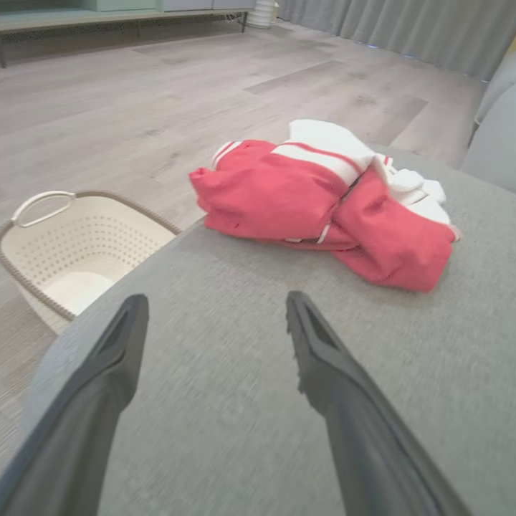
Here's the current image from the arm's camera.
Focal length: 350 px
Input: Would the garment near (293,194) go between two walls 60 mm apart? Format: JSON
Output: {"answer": false}
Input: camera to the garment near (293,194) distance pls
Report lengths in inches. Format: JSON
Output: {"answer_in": 8.9}
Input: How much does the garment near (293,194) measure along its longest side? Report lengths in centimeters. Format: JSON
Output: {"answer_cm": 19.5}
